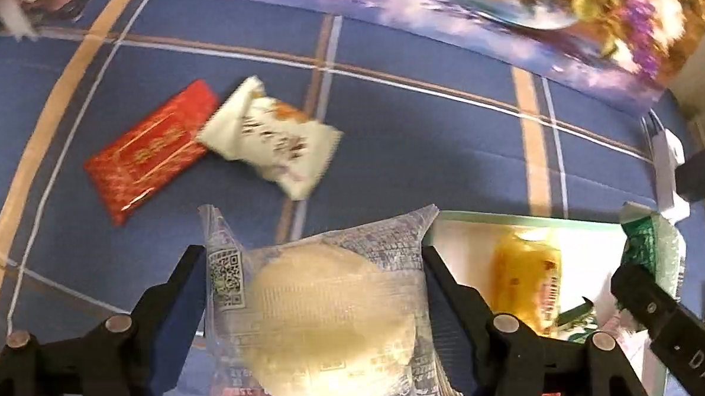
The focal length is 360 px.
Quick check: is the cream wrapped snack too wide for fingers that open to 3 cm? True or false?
true
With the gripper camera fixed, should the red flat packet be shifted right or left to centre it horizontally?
right
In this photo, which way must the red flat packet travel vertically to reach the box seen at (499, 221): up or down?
down
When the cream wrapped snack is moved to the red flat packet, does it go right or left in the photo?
left
